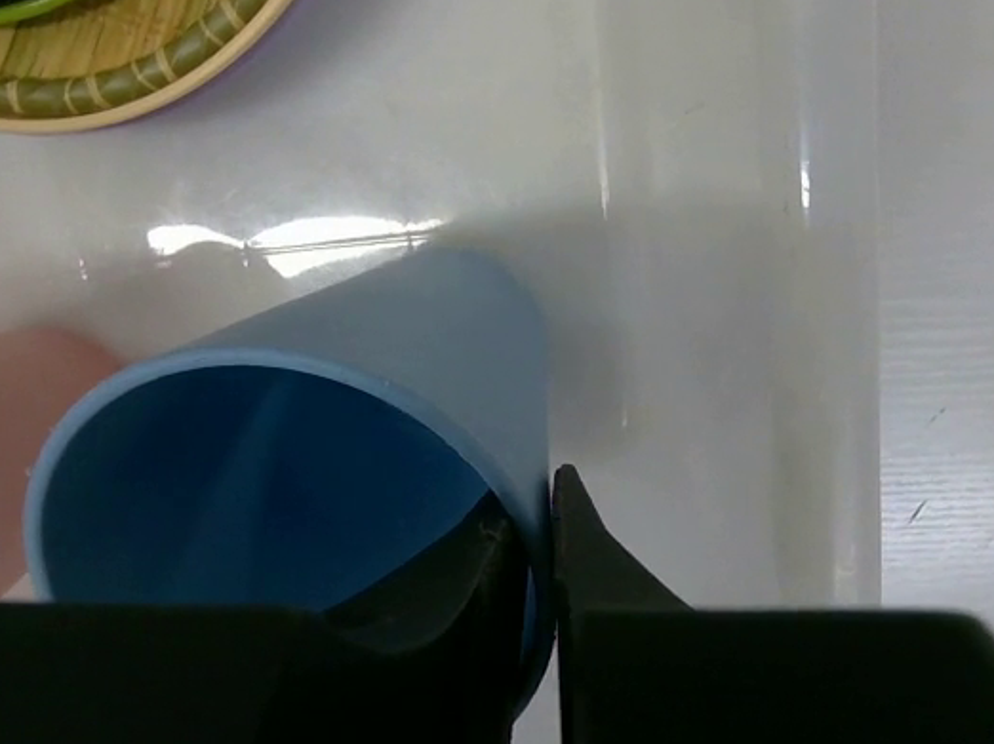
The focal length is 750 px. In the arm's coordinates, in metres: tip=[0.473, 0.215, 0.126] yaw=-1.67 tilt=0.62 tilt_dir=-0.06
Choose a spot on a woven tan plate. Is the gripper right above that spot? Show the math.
Woven tan plate: pixel (103, 61)
Where the gripper would land: (565, 362)
Gap right in the picture: about -0.117 m
Gap up in the picture: about 0.089 m
Picture right, in the arm's axes = (cos(yaw), sin(yaw)) = (cos(-1.67), sin(-1.67)) = (-0.099, -0.995)
Picture up, in the arm's axes = (-sin(yaw), cos(yaw)) = (0.995, -0.099)
Move = gap right * picture right + gap up * picture up = -0.117 * (-0.099, -0.995) + 0.089 * (0.995, -0.099) = (0.100, 0.108) m
Goal = tip + move = (0.473, 0.215) + (0.100, 0.108) = (0.573, 0.323) m
Length of the move = sqrt(0.100^2 + 0.108^2) = 0.147 m
Lined up (within 0.02 m)? 0.147 >= 0.02, so no
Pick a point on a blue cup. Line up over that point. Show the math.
Blue cup: pixel (277, 461)
Where the gripper would land: (565, 362)
Gap right in the picture: about -0.064 m
Gap up in the picture: about -0.004 m
Picture right, in the arm's axes = (cos(yaw), sin(yaw)) = (cos(-1.67), sin(-1.67)) = (-0.099, -0.995)
Picture up, in the arm's axes = (-sin(yaw), cos(yaw)) = (0.995, -0.099)
Move = gap right * picture right + gap up * picture up = -0.064 * (-0.099, -0.995) + (-0.004) * (0.995, -0.099) = (0.002, 0.064) m
Goal = tip + move = (0.473, 0.215) + (0.002, 0.064) = (0.475, 0.279) m
Length of the move = sqrt(0.002^2 + 0.064^2) = 0.064 m
Already lined up (within 0.02 m)? 0.064 >= 0.02, so no
